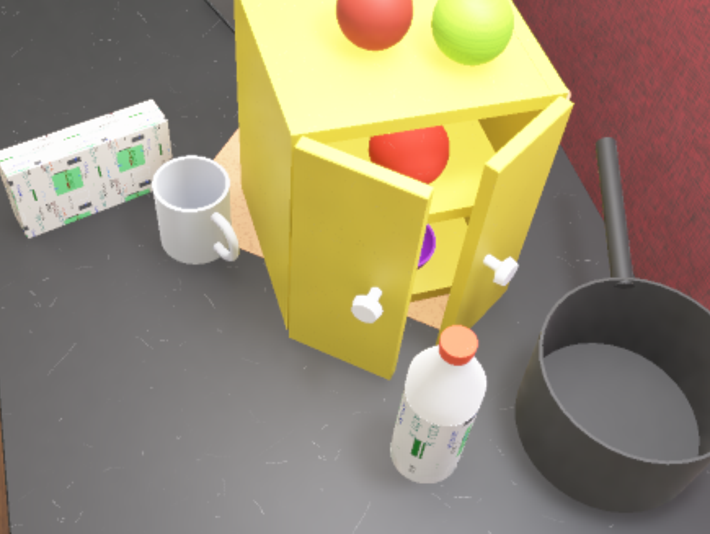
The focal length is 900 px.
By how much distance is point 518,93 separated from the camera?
774mm

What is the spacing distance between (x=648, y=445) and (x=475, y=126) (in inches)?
14.59

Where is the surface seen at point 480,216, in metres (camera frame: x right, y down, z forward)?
(0.107, -0.043, 0.763)

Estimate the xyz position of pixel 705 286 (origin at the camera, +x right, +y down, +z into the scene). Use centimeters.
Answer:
(53.4, 2.9, 134.2)

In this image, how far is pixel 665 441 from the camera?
890 millimetres

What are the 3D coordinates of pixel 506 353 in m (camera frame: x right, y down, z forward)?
(0.161, 0.092, 0.945)

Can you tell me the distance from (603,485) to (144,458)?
425mm

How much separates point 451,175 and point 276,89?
220 mm

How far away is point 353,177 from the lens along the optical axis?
0.711 meters

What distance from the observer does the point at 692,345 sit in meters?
0.889

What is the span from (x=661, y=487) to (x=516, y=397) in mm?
174

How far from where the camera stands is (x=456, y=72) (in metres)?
0.784

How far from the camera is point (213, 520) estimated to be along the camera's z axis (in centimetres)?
81.3

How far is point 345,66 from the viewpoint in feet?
2.550

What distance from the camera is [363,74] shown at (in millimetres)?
773

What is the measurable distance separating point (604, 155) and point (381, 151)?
0.262m

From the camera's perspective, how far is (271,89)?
0.763m
